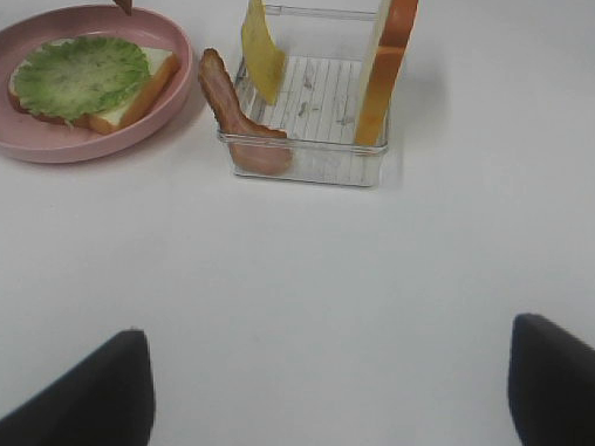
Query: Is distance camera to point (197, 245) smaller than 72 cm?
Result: yes
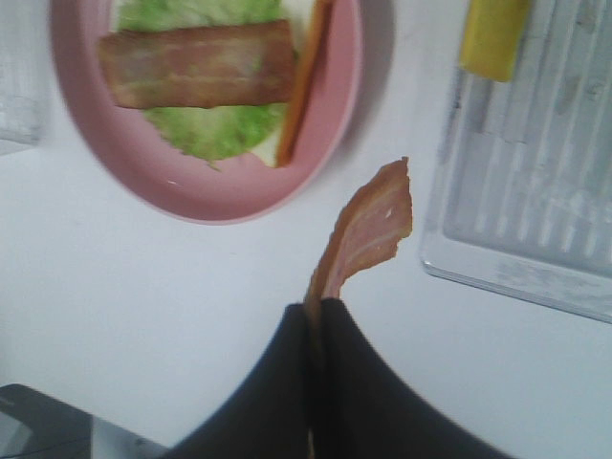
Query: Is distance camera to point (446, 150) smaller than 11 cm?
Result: no
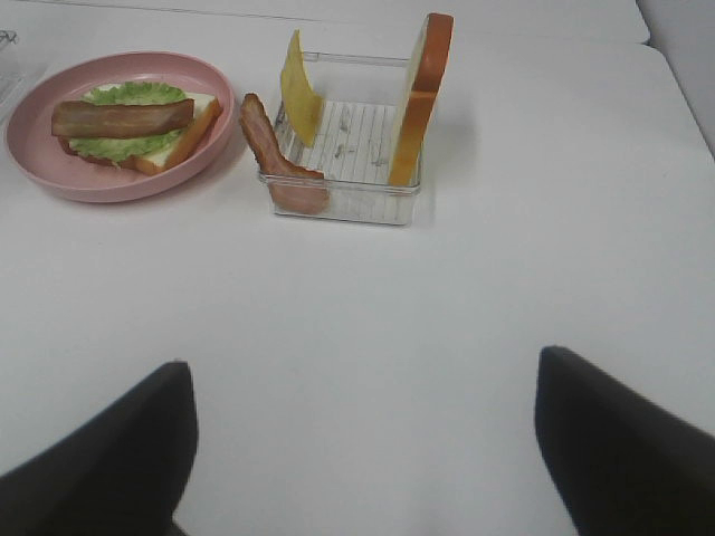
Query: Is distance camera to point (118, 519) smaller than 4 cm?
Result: no
